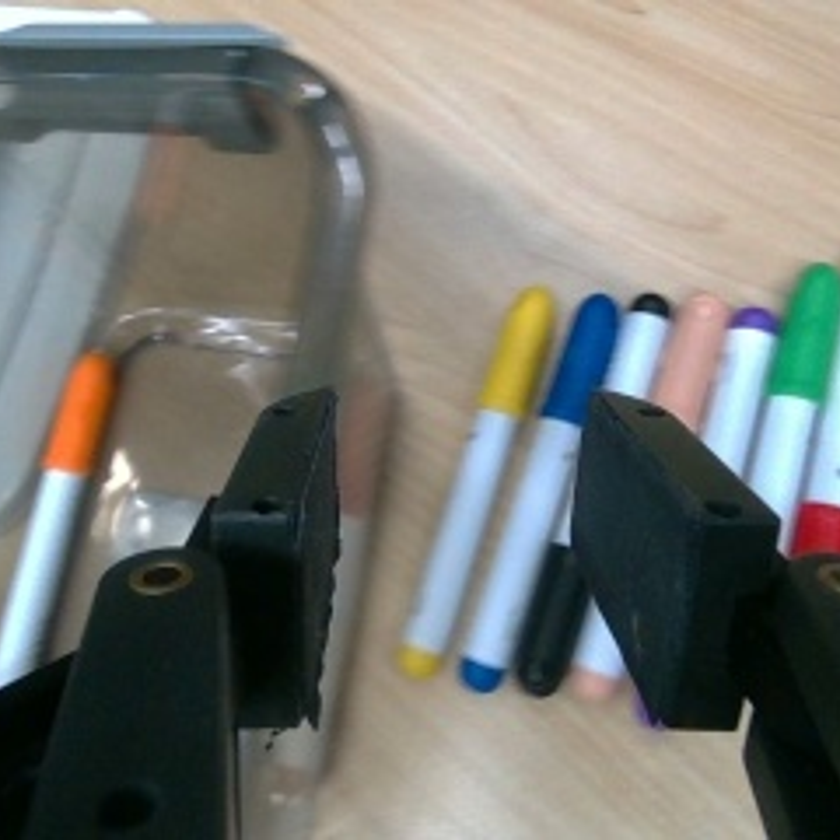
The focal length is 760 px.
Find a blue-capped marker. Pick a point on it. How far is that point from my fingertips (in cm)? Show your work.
Where the fingertips would meet: at (444, 463), depth ≈ 11.2 cm
Blue-capped marker: at (593, 334), depth ≈ 25.2 cm
Forward = object depth - fingertip depth = 25.2 - 11.2 = 14.0 cm
Right of the fingertips ≈ 6.0 cm
Down from the fingertips ≈ -3.5 cm
Distance = √(forward² + right² + down²) = √(14.0² + 6.0² + (-3.5)²) = 15.6 cm
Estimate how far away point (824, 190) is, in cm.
26.1
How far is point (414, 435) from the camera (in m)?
0.273
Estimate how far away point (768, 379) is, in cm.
24.0
